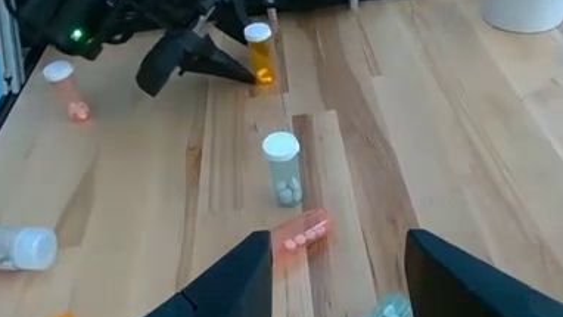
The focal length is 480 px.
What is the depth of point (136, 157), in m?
0.458
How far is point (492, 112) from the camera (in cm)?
45.1
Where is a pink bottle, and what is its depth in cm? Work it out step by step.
Pixel: (58, 71)
Opposite edges: (53, 62), (82, 120)
Size in pixels = √((82 − 53)² + (120 − 62)²) = 65 px
True size ≈ 6.4 cm
Depth = focal length × true size ÷ size in pixels = 480 × 6.4 ÷ 65 = 47.3 cm
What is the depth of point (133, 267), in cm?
36.5
